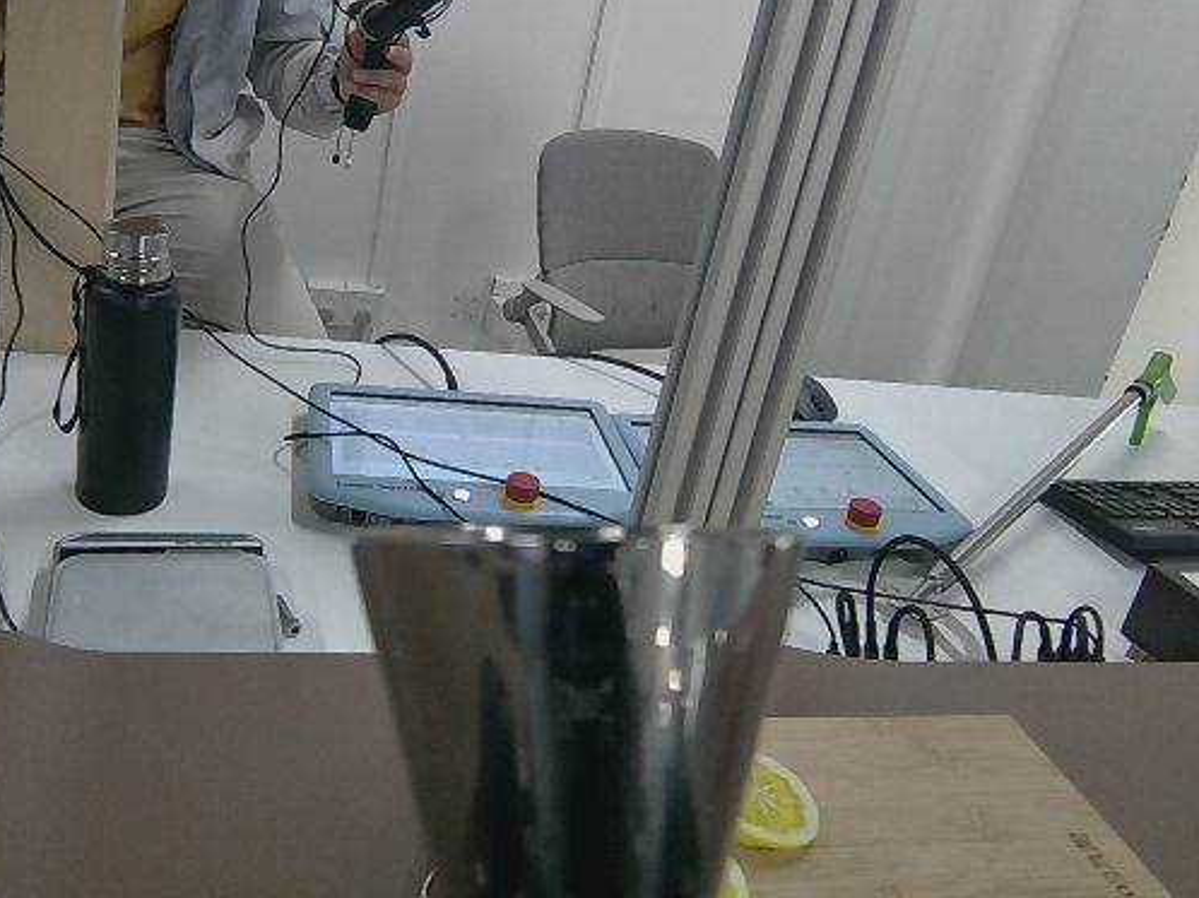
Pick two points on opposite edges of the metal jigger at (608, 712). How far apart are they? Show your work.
True size: about 4.5 cm
Endpoints: (396, 712), (762, 712)
Size in the image = 762 - 396 = 366 px
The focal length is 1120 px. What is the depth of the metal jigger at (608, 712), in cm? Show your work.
Distance from the camera = focal length * true size / size in the image = 1120 * 4.5 / 366 = 13.8 cm
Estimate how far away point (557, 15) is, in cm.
244.2
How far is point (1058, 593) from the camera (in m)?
1.006
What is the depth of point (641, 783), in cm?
12.7
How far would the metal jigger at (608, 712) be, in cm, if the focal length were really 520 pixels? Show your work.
Distance from the camera = focal length * true size / size in the image = 520 * 4.5 / 366 = 6.4 cm
